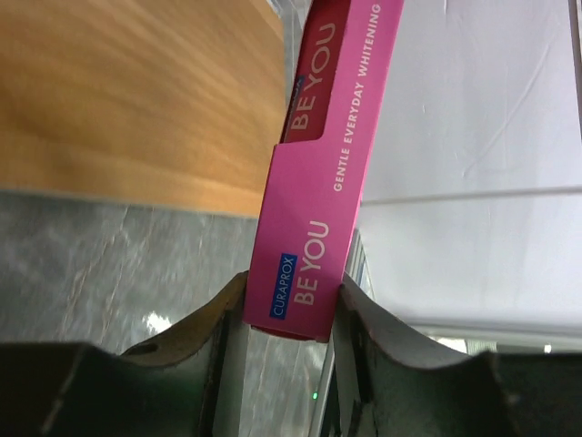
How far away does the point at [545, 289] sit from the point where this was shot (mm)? 670 mm
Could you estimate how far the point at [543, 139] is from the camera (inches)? 19.1 in
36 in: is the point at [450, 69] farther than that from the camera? Nope
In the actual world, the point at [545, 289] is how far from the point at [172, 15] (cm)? 76.4 cm
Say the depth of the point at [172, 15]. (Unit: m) 0.184 m
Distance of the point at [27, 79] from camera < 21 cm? Yep
